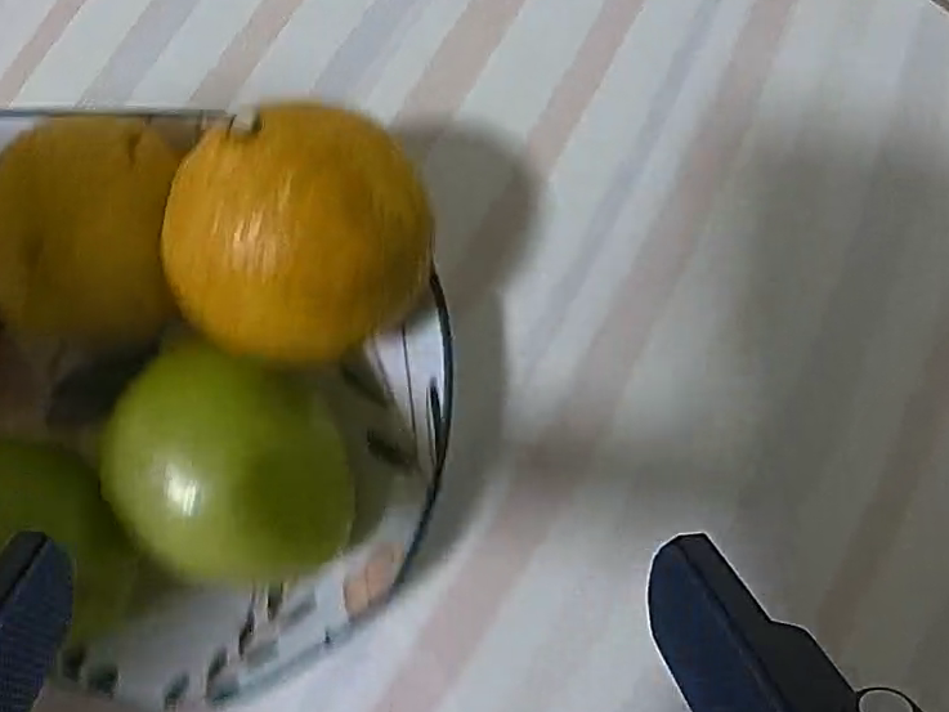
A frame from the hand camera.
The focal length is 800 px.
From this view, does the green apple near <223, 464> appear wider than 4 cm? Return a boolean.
True
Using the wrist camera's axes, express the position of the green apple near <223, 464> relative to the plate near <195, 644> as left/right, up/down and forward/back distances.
Right by 1.4 cm; up by 5.4 cm; back by 2.9 cm.
